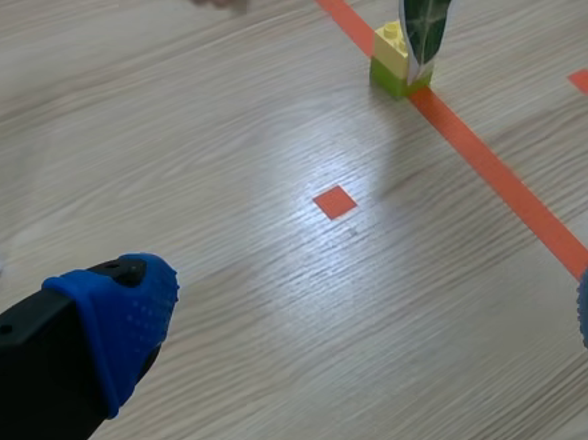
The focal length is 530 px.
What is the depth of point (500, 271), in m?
0.304
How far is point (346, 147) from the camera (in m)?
0.345
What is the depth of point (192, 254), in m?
0.303
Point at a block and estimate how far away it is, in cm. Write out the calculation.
Location: (392, 84)
Endpoints: (370, 74), (423, 87)
Apparent size = sqrt((423 - 370)^2 + (87 - 74)^2) = 55 px
Physical size: about 3.9 cm
Distance from the camera = focal length * physical size / apparent size = 530 * 3.9 / 55 = 37.6 cm
